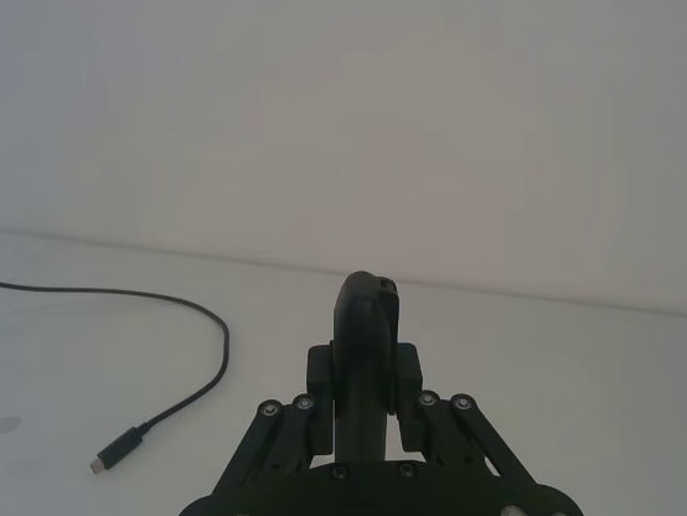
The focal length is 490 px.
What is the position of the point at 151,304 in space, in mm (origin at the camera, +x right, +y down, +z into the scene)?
(-180, 44, 455)

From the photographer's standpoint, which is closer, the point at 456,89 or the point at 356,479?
the point at 356,479

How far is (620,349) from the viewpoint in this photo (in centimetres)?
41.6

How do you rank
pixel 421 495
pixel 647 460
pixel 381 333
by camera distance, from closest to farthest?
pixel 421 495
pixel 381 333
pixel 647 460

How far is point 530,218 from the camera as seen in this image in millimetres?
518

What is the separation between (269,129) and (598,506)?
0.445m

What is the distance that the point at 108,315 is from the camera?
0.432m

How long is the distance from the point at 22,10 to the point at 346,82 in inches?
14.36

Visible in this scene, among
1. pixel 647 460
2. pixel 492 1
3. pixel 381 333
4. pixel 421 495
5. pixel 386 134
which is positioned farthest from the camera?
pixel 386 134

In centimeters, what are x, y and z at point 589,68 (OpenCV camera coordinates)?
(22.4, -17.3, 44.5)

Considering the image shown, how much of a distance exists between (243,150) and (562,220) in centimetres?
35.4

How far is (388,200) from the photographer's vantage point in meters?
0.542

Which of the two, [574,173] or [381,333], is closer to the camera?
[381,333]

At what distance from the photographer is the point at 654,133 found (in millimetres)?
457

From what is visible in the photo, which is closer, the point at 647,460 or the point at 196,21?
the point at 647,460

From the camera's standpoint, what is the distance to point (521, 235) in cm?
52.8

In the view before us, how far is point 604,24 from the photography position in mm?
428

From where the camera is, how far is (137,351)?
38.1 cm

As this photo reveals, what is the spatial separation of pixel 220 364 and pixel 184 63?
0.333 metres

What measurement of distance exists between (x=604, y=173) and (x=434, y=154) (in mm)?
168

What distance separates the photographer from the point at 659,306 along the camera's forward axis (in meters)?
0.516

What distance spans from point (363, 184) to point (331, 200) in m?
0.043

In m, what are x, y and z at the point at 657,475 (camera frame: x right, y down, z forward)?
(0.194, 0.134, 0.294)
